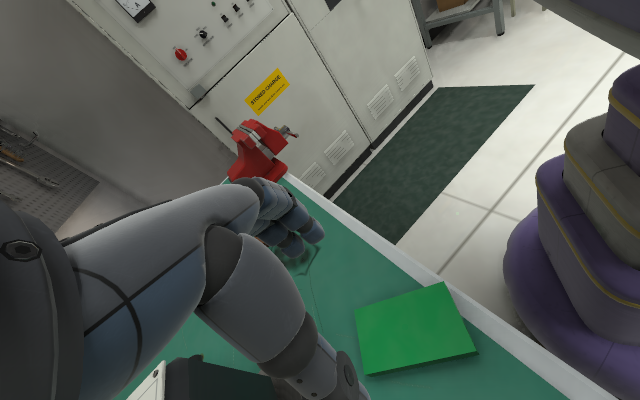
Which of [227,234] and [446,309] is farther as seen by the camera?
[446,309]

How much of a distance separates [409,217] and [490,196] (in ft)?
1.186

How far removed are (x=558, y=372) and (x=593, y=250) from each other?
408mm

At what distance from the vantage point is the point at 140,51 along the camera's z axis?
961mm

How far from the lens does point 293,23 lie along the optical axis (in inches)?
46.10

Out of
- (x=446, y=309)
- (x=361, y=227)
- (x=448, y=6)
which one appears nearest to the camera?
(x=446, y=309)

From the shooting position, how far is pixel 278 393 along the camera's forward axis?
26.5 centimetres

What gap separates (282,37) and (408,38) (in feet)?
2.873

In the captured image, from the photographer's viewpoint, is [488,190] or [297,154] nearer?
[488,190]

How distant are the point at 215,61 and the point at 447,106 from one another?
142.1 cm

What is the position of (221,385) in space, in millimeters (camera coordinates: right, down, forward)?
(-87, 163, 210)

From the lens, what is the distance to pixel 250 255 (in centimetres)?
7.1

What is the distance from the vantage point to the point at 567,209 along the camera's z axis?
19.09 inches

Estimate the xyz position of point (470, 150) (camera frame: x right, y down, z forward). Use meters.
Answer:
(0.806, -0.265, 1.281)

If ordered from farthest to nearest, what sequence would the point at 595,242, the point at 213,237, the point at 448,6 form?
1. the point at 448,6
2. the point at 595,242
3. the point at 213,237

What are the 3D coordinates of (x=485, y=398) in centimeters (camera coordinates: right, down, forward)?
(12.7, 15.2, 18.3)

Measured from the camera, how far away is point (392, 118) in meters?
1.710

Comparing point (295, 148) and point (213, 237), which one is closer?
point (213, 237)

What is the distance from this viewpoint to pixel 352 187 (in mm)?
1650

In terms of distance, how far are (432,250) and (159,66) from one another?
1422 mm

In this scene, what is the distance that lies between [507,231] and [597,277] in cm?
60.3

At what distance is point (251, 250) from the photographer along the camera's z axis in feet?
0.236

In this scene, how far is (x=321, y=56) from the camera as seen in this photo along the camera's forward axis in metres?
1.314
